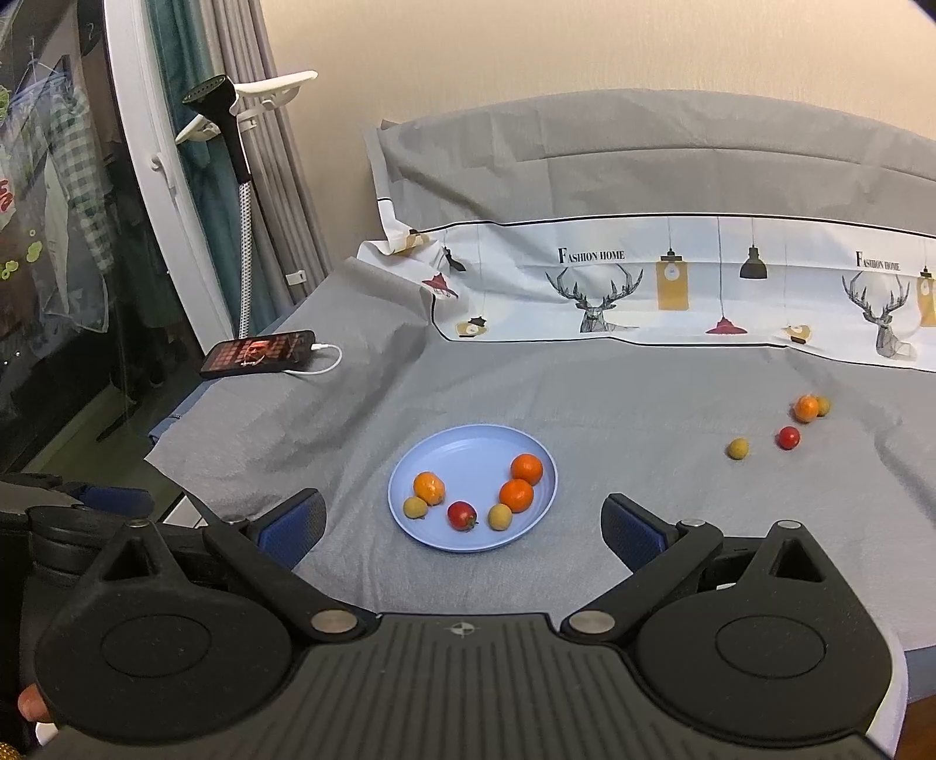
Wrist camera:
Question: please estimate depth for the grey cloth seen at (642, 423)
Answer: about 0.544m

Question: The plate seen at (472, 458) and the yellow fruit seen at (498, 518): which one is nearer to the camera?
Answer: the yellow fruit

Question: 0.1m: is the plate seen at (472, 458) wider than that?
Answer: yep

